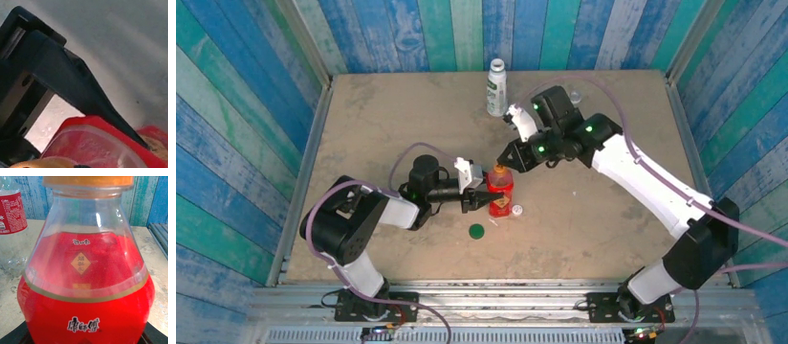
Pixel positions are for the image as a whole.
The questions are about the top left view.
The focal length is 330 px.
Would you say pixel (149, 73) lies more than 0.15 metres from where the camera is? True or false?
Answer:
True
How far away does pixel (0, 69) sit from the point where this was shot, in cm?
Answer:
17.8 centimetres
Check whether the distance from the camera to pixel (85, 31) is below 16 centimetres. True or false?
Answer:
False
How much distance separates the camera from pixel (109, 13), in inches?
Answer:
13.5 inches
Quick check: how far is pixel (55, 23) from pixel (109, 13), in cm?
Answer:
6.2 centimetres
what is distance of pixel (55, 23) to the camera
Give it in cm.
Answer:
36.4 centimetres
